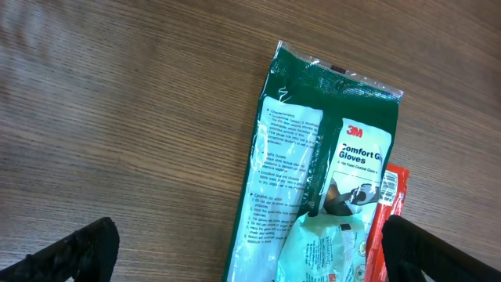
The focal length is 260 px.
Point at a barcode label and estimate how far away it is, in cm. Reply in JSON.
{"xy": [390, 178], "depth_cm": 23.8}
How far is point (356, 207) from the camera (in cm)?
22.1
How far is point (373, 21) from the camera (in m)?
0.239
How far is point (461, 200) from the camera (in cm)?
27.6
